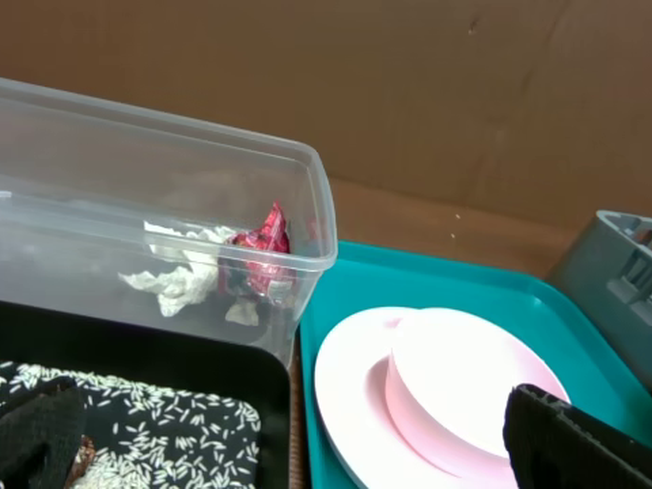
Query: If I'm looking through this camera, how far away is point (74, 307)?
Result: 28.1 centimeters
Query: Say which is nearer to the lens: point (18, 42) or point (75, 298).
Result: point (75, 298)
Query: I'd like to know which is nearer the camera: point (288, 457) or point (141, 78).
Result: point (288, 457)
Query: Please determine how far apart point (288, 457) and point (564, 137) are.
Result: 58.8 centimeters
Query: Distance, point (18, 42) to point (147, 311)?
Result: 45.2 centimeters
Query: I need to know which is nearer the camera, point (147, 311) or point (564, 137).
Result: point (147, 311)
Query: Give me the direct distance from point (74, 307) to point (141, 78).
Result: 37.0 centimeters
